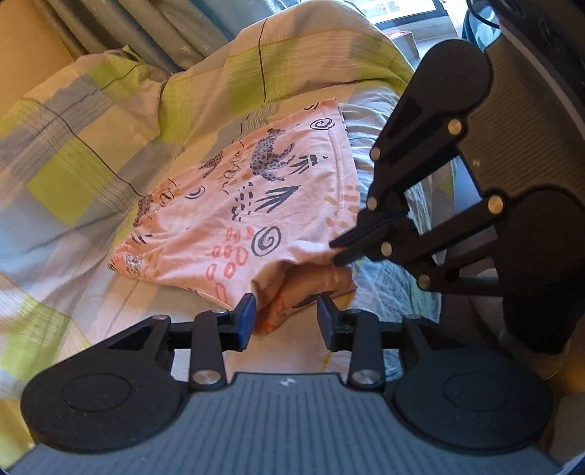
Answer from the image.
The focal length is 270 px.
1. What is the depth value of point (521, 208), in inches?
2.5 in
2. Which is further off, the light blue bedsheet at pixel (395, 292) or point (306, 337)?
the light blue bedsheet at pixel (395, 292)
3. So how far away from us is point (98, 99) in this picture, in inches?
19.3 in
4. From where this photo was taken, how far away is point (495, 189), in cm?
7.3 cm
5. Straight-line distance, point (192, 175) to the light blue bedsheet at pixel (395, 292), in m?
0.343 m
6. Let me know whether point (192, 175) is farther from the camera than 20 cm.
yep
